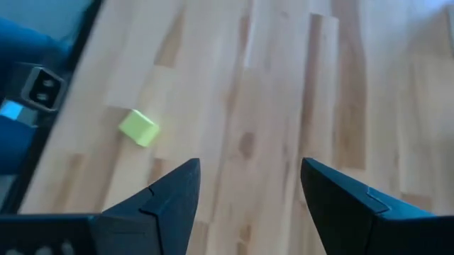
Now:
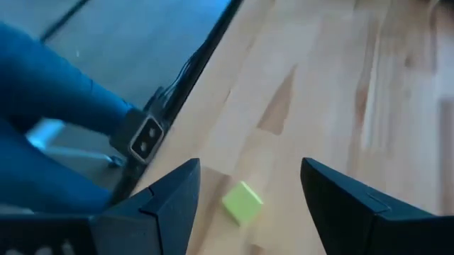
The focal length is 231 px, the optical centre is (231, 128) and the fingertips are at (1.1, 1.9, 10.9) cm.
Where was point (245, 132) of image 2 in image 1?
[143, 71]
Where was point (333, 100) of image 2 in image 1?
[219, 30]
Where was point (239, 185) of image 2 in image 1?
[133, 114]
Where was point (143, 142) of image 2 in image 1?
[41, 93]
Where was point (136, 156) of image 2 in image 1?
[38, 106]
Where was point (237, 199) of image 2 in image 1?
[134, 126]
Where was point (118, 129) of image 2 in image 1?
[7, 84]
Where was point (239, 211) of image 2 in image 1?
[137, 135]
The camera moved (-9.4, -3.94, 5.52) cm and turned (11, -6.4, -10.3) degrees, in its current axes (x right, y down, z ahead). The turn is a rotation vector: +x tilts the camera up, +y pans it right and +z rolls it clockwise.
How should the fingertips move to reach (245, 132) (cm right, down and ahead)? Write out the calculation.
Same point in image 1: (143, 71)
Lens distortion: small
Without the rotation = (143, 71) rotated by (-11, 6.4, 10.3) degrees = (181, 106)
Parallax in x = 181 - 245 = -64 px
Pixels from centre = 181 - 231 = -50 px
Depth = (focal length * move right - pixels from centre * move ahead) / parallax = (231 * (-9.4) - (-50) * 5.52) / (-64) = (-2171.4 - (-276)) / (-64) = -1895.4 / (-64) = 29.6 cm
Right of the camera = (x - centre x) * depth / focal length = (245 - 231) * 29.6 / 231 = 1.8 cm
Down from the camera = (y - centre y) * depth / focal length = (132 - 128) * 29.6 / 231 = 0.5 cm
Offset = (right, down, depth) - fingertips = (1.8, 0.5, 29.6) - (1.1, 1.9, 10.9) = (0.7, -1.4, 18.7) cm
Would closing now pinch that exact spot? no
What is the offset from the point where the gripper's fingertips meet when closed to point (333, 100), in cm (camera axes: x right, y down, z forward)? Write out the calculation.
Same point in image 1: (219, 30)
Lens distortion: small
Without the rotation = (219, 30) rotated by (-11, 6.4, 10.3) degrees = (258, 80)
Parallax in x = 258 - 333 = -75 px
Pixels from centre = 258 - 231 = 27 px
Depth = (focal length * move right - pixels from centre * move ahead) / parallax = (231 * (-9.4) - 27 * 5.52) / (-75) = (-2171.4 - 149.04) / (-75) = -2320.44 / (-75) = 30.9 cm
Right of the camera = (x - centre x) * depth / focal length = (333 - 231) * 30.9 / 231 = 13.6 cm
Down from the camera = (y - centre y) * depth / focal length = (100 - 128) * 30.9 / 231 = -3.7 cm
Offset = (right, down, depth) - fingertips = (13.6, -3.7, 30.9) - (1.1, 1.9, 10.9) = (12.5, -5.6, 20.0) cm
Would closing now pinch that exact spot? no
